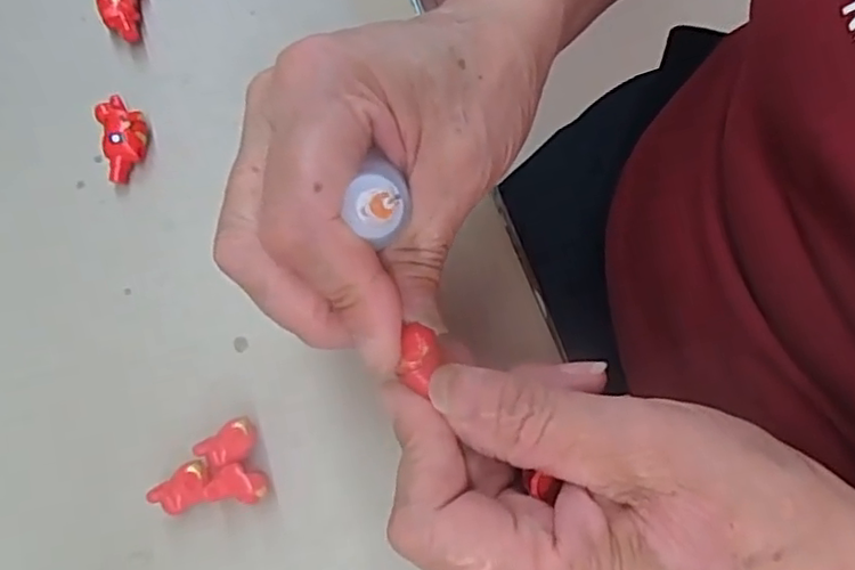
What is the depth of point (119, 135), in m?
0.286
